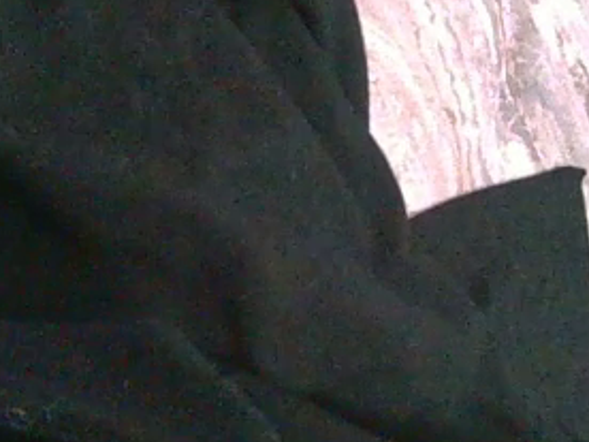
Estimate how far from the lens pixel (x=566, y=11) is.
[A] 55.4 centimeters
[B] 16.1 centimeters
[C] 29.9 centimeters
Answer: A
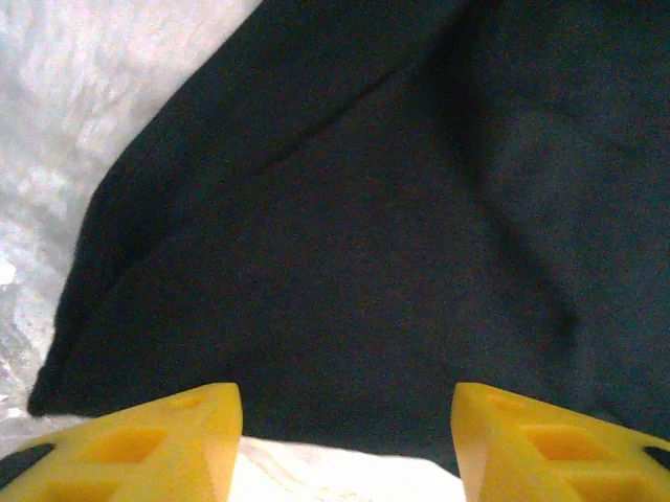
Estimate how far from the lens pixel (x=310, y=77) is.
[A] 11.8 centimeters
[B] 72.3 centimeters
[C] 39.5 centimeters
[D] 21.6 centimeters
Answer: A
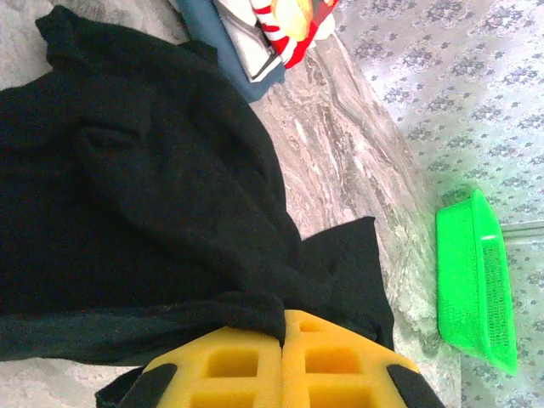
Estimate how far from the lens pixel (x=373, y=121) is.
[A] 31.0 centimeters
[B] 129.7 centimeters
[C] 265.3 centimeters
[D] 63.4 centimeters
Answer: D
